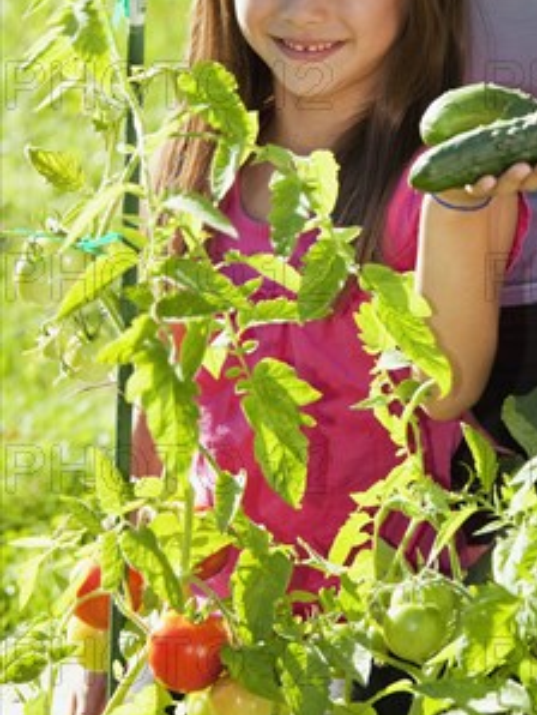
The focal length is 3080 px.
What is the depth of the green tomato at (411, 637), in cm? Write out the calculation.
Endpoints: (383, 633), (446, 633)
Real span ≈ 3.2 cm
Apparent span = 446 − 383 = 63 px
Distance from the camera = focal length × real span ÷ apparent span = 3080 × 3.2 ÷ 63 = 156.4 cm
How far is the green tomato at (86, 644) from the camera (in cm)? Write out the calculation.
Endpoints: (73, 615), (105, 672)
Real span ≈ 3.7 cm
Apparent span = √((105 − 73)² + (672 − 615)²) = 65 px
Distance from the camera = focal length × real span ÷ apparent span = 3080 × 3.7 ÷ 65 = 175.3 cm
